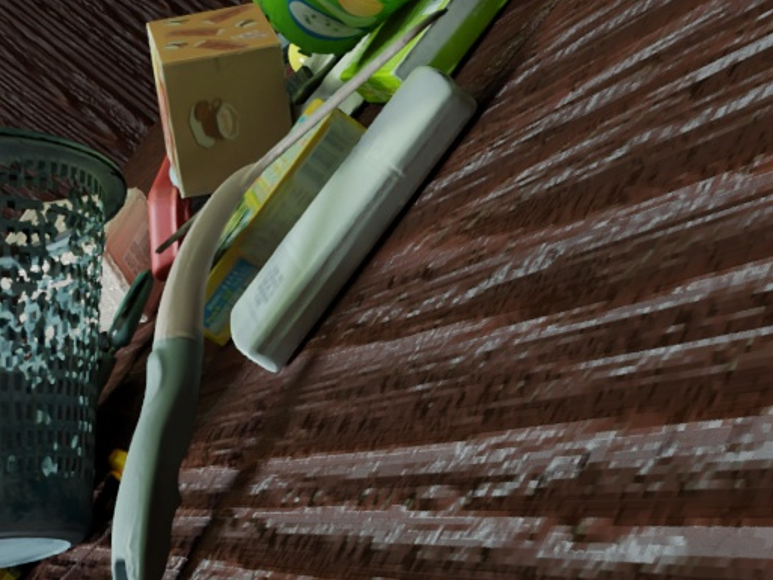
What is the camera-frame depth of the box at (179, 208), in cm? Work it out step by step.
Edges: (288, 73), (148, 240)
Physical size parallel to the image plane ≈ 16.0 cm
Size in the image = √((288 − 148)² + (240 − 73)²) = 218 px
Focal length ≈ 1380 px
Distance = focal length × physical size ÷ size in the image = 1380 × 16.0 ÷ 218 = 101.3 cm
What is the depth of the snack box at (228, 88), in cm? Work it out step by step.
Edges: (180, 15), (210, 194)
Physical size parallel to the image plane ≈ 11.8 cm
Size in the image = √((210 − 180)² + (194 − 15)²) = 181 px
Distance = focal length × physical size ÷ size in the image = 1380 × 11.8 ÷ 181 = 90.0 cm
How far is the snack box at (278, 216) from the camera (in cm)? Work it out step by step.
Edges: (347, 114), (205, 335)
Physical size parallel to the image plane ≈ 14.6 cm
Size in the image = √((347 − 205)² + (335 − 114)²) = 263 px
Distance = focal length × physical size ÷ size in the image = 1380 × 14.6 ÷ 263 = 76.6 cm
